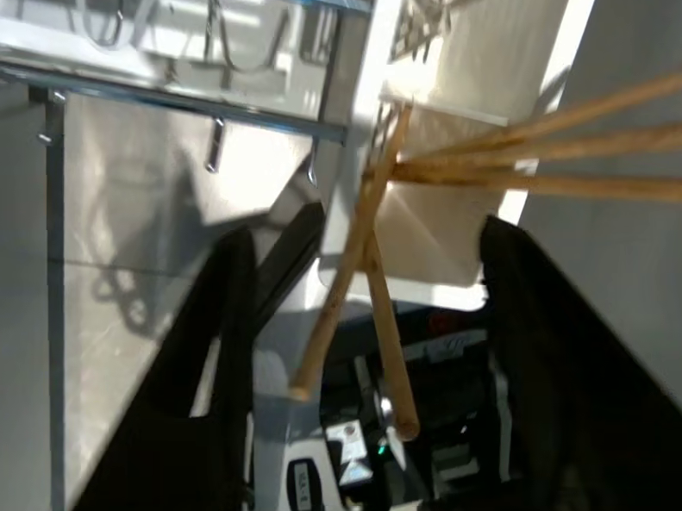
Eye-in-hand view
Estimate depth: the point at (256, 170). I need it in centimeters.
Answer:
Roughly 80.6 cm.
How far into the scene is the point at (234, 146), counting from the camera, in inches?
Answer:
Roughly 31.3 in.
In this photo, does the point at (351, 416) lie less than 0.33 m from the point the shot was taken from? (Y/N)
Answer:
N.
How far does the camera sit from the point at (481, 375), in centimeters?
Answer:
Roughly 70.5 cm.
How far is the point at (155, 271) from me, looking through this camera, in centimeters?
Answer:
Roughly 83.4 cm.
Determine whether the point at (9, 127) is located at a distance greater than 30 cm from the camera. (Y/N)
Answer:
Y.
